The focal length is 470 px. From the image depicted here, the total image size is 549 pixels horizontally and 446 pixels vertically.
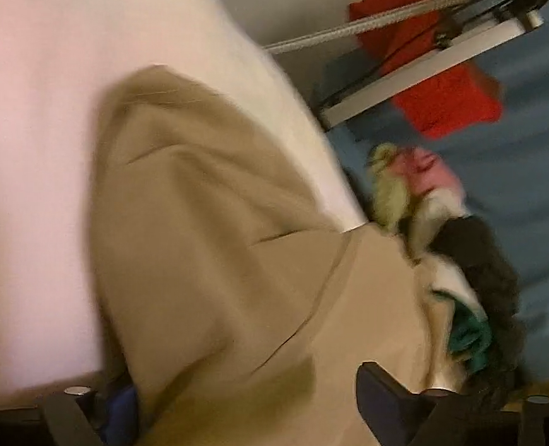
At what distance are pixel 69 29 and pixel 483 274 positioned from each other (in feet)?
3.482

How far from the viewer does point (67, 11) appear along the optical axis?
134 mm

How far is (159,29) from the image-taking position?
0.595 ft

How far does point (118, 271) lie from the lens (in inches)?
4.57

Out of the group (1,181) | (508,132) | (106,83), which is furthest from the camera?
(508,132)

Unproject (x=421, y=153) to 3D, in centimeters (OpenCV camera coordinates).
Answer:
(38.1, -18.2, 116.6)

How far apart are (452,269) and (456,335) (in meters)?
0.163

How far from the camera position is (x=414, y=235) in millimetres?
1111

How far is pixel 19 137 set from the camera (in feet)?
0.345

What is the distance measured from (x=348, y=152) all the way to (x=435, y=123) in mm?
246

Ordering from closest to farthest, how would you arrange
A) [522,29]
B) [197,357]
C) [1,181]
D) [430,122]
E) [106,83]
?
[1,181], [197,357], [106,83], [522,29], [430,122]

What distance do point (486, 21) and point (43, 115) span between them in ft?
2.697

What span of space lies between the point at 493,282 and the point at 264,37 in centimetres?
92.3

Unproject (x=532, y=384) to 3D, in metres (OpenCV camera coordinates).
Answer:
(1.051, 0.632, 1.605)

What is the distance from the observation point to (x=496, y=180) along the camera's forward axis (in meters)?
1.321

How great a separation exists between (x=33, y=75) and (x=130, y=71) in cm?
4.6

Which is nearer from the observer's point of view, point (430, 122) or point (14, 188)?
point (14, 188)

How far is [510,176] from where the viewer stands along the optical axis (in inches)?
51.28

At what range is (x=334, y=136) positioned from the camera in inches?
43.16

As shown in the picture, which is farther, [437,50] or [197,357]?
[437,50]

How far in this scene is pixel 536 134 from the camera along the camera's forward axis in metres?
1.222

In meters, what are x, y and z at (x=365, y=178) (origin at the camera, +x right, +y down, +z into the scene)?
(0.224, -0.112, 1.149)
